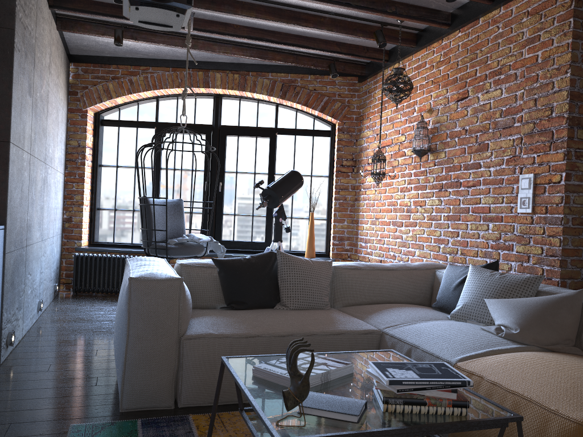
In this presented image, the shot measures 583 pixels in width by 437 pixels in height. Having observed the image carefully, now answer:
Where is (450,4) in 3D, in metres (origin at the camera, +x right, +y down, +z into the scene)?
(1.27, -1.73, 4.02)

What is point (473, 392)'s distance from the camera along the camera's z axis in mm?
1684

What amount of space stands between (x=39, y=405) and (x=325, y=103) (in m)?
4.37

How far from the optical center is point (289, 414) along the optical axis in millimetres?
1425

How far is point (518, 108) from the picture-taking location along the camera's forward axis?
3465mm

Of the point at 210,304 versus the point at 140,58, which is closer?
the point at 210,304

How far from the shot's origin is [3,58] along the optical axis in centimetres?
300

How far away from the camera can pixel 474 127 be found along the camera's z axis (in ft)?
12.8

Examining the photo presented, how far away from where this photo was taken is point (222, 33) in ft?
15.1

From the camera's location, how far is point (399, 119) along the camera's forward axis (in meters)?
4.99

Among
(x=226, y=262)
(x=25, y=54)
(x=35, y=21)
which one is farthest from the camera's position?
(x=35, y=21)

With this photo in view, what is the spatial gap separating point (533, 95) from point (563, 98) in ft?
0.86

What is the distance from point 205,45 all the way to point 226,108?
39477 millimetres

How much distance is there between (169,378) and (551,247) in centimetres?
240

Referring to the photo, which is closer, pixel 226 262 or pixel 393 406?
pixel 393 406

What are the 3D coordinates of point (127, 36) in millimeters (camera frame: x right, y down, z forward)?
(-1574, -1780, 4839)

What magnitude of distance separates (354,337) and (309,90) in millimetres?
3748

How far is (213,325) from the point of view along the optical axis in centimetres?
267

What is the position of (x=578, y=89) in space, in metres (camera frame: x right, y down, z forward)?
(1.76, -0.81, 3.10)

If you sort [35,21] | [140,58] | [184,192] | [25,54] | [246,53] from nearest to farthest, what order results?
[25,54] → [35,21] → [246,53] → [140,58] → [184,192]

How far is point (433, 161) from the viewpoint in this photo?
4397 millimetres

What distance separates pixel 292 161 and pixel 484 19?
131 ft

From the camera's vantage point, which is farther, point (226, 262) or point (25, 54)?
point (25, 54)
